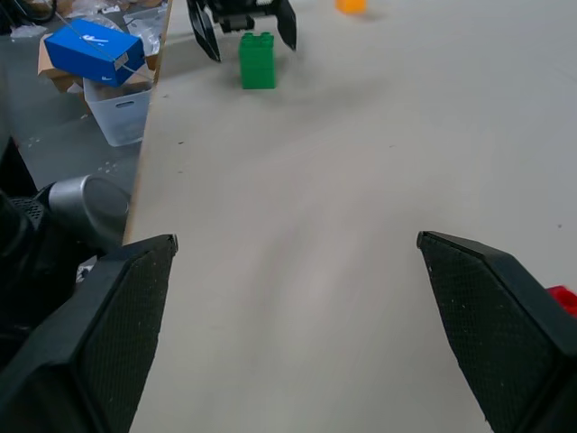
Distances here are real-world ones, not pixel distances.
The spot at column 156, row 300 lies at a distance from the spot at column 271, row 356 of about 97 mm.
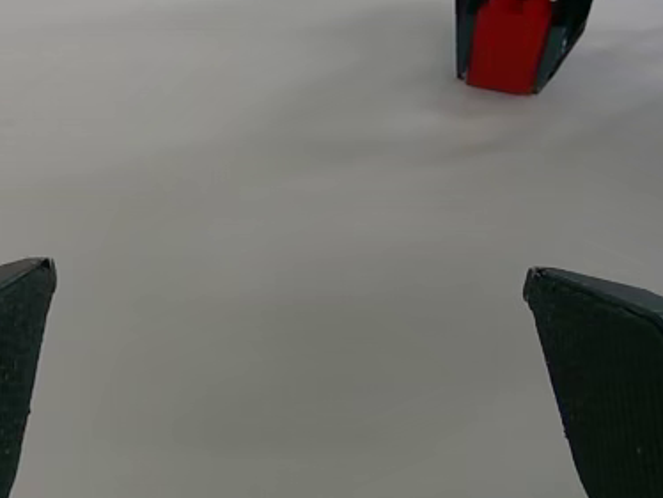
The spot at column 564, row 85 lies at a distance from the spot at column 15, row 451 of about 334 mm.
